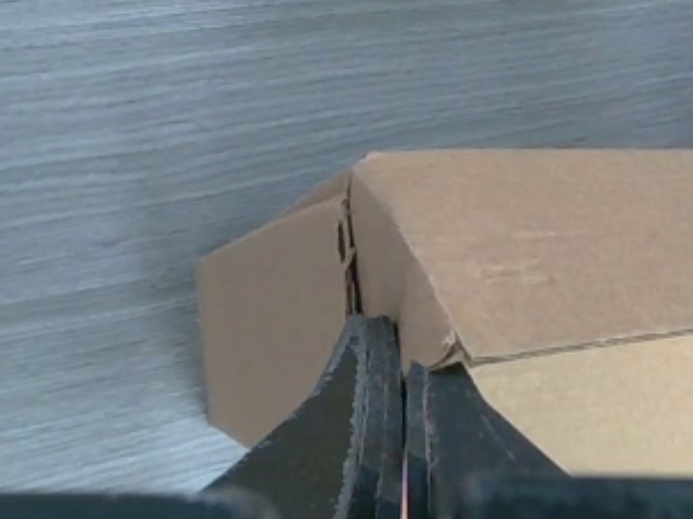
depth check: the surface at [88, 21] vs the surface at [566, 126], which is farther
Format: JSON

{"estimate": "surface at [566, 126]"}

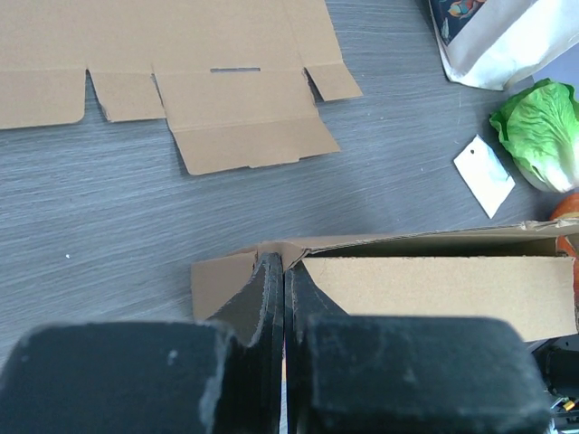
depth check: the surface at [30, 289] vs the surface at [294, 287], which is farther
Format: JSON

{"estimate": "surface at [30, 289]"}

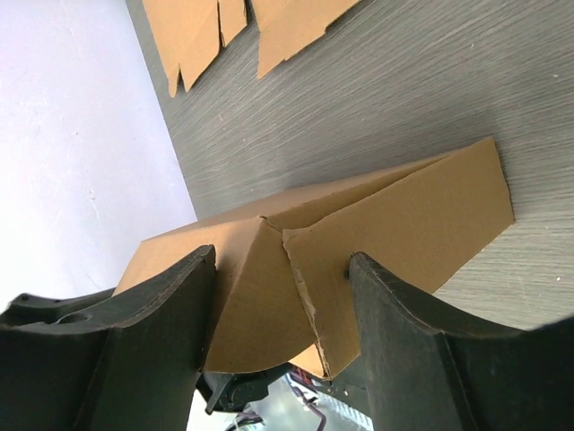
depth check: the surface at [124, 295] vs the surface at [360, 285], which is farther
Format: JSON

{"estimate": "surface at [360, 285]"}

